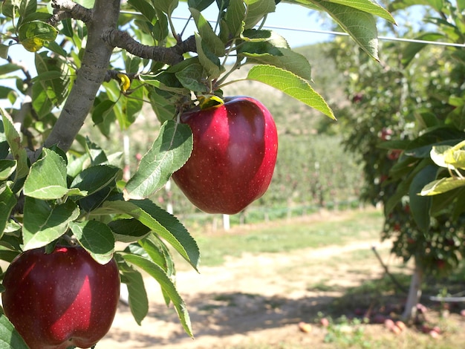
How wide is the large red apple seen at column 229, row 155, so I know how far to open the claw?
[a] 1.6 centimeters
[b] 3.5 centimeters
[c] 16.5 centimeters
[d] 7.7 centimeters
[d] 7.7 centimeters
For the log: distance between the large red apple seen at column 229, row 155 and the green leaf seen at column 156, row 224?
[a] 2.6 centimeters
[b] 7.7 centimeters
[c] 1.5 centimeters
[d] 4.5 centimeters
[b] 7.7 centimeters
